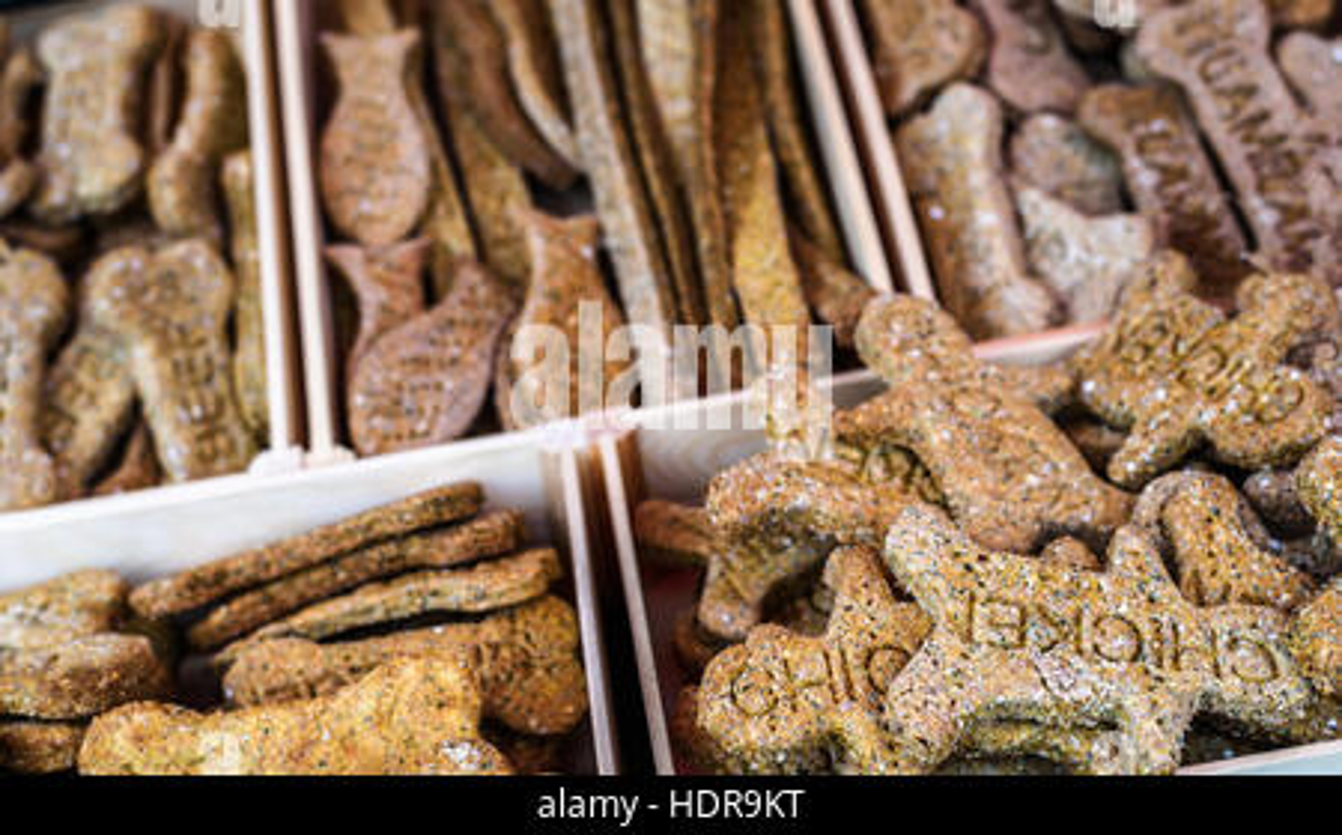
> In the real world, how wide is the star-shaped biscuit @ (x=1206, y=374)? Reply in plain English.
The star-shaped biscuit @ (x=1206, y=374) is roughly 0.056 m across.
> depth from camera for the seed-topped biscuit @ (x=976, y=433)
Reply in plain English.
The seed-topped biscuit @ (x=976, y=433) lies at roughly 0.342 m from the camera.
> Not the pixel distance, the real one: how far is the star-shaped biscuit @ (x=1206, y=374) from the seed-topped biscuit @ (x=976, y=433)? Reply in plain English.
Measured in 3D, the distance from the star-shaped biscuit @ (x=1206, y=374) to the seed-topped biscuit @ (x=976, y=433) is 0.051 m.
